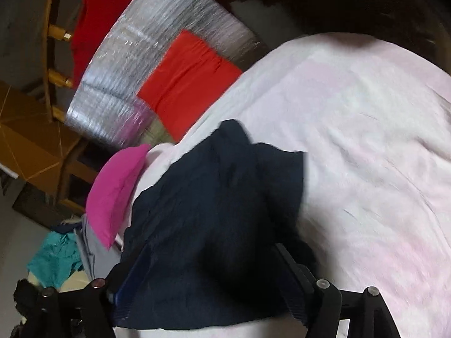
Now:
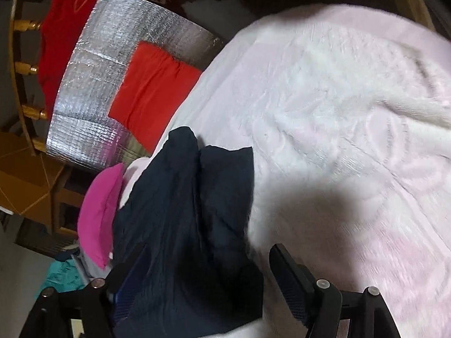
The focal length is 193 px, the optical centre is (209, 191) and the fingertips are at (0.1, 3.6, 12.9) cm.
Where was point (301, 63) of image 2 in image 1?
[354, 89]
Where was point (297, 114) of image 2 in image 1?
[351, 132]
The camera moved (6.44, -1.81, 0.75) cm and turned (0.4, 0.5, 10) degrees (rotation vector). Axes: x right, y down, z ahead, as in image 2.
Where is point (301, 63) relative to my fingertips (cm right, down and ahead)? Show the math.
Same point in image 1: (354, 89)
Lens distortion: too large to triangulate
Depth by eye ≈ 18.6 cm
Right of the camera ≈ 11.8 cm
Down from the camera ≈ -16.4 cm
From the fingertips = (right, down, depth) - fingertips = (11.8, -16.4, 18.6) - (0.1, 3.6, 12.9) = (11.7, -20.0, 5.7) cm
Is that point where the fingertips would close? no
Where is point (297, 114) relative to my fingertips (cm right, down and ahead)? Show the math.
Same point in image 1: (351, 132)
Lens distortion: too large to triangulate
Depth by eye ≈ 17.7 cm
Right of the camera ≈ 9.4 cm
Down from the camera ≈ -8.2 cm
From the fingertips = (right, down, depth) - fingertips = (9.4, -8.2, 17.7) - (0.1, 3.6, 12.9) = (9.3, -11.8, 4.8) cm
Is that point where the fingertips would close? no
